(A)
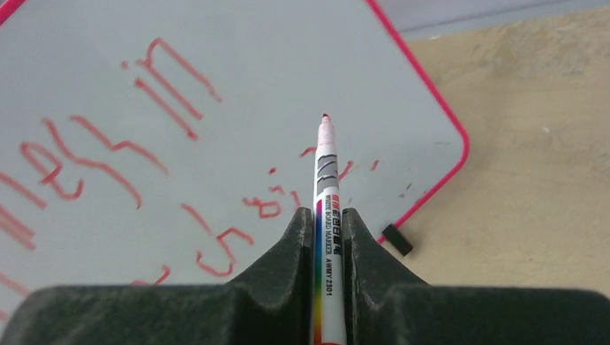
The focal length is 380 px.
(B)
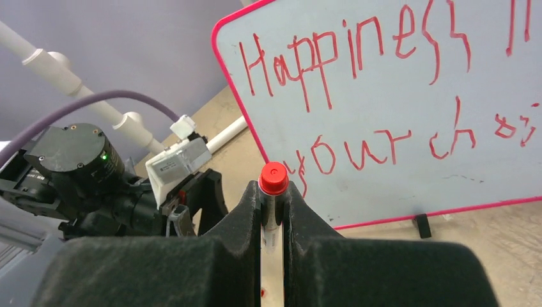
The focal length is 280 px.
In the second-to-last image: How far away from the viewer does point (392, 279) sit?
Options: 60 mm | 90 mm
90 mm
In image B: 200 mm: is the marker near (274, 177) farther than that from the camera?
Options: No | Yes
No
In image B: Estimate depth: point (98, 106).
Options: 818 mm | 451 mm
451 mm
